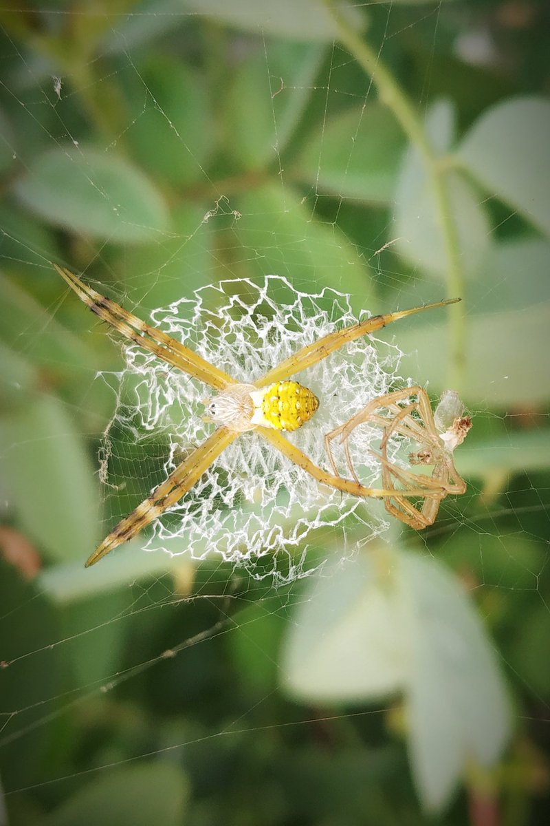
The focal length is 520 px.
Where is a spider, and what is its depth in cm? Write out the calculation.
Location: (242, 409)
Endpoints: (60, 274), (446, 482)
Span in pixels = √((446 − 60)² + (482 − 274)²) = 438 px
True span ≈ 3.0 cm
Depth = focal length × true span ÷ span in pixels = 520 × 3.0 ÷ 438 = 3.6 cm
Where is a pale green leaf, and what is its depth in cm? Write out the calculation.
Location: (449, 683)
Endpoints: (434, 559), (446, 802)
Span in pixels = √((446 − 434)² + (802 − 559)²) = 243 px
True span ≈ 1.8 cm
Depth = focal length × true span ÷ span in pixels = 520 × 1.8 ÷ 243 = 3.9 cm
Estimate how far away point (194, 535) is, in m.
0.04
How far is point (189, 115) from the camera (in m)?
0.03
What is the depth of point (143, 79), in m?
0.03
